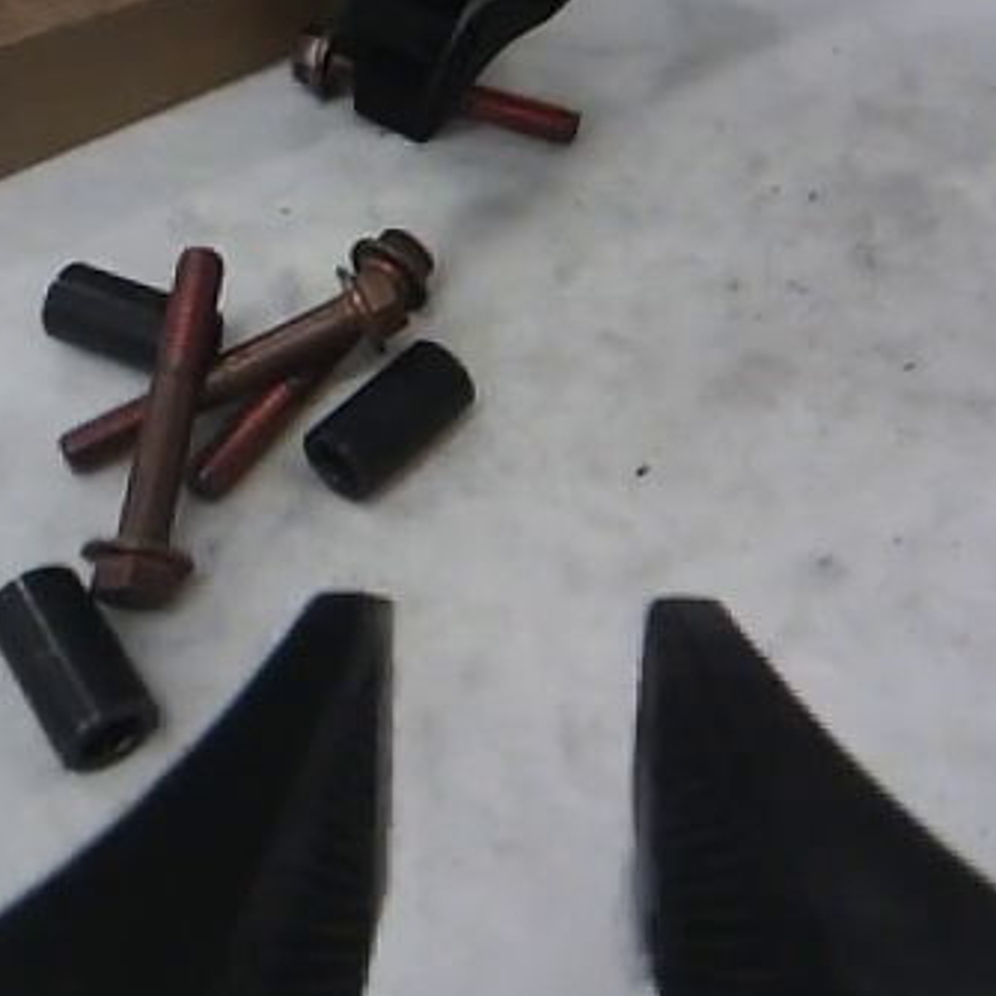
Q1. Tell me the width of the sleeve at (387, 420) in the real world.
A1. 0.018 m

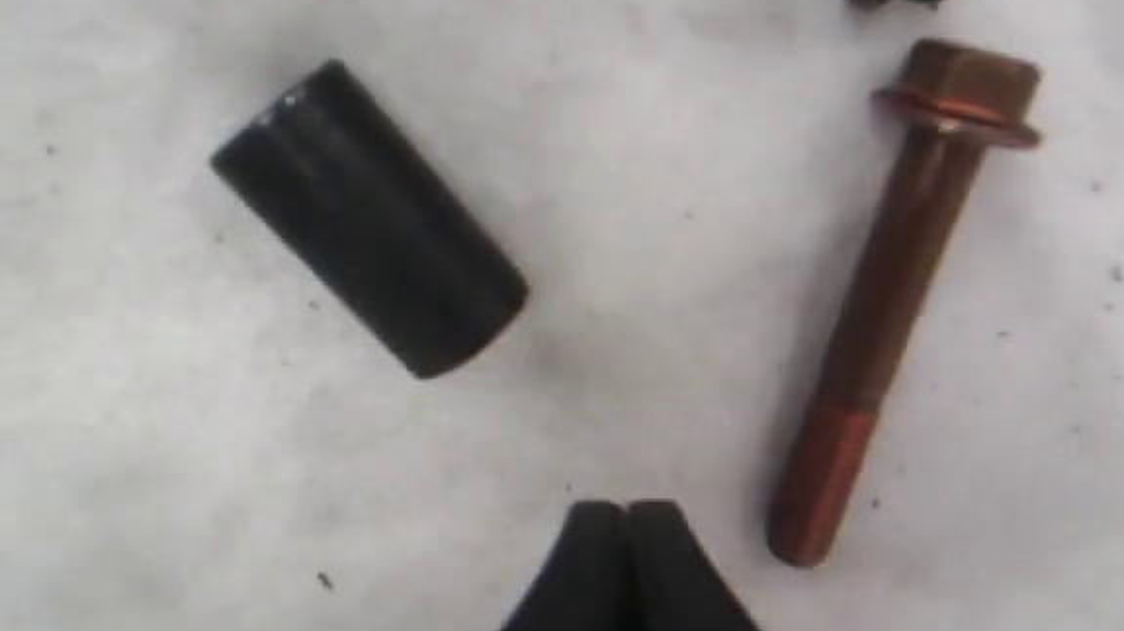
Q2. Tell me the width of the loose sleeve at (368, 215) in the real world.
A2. 0.018 m

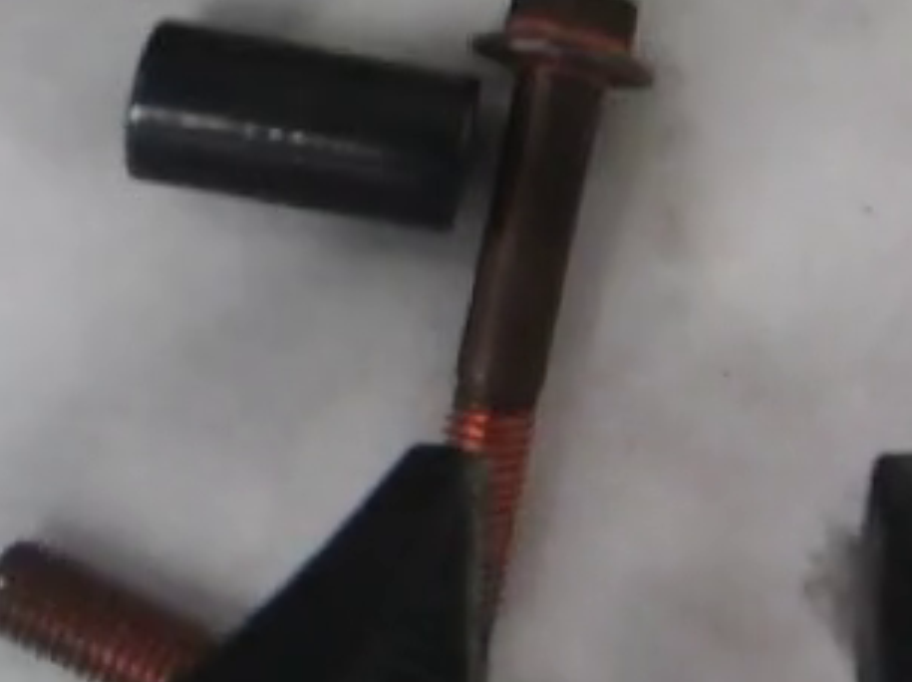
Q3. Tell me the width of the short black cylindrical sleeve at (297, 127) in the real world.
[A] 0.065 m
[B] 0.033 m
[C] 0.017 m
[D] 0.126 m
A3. C

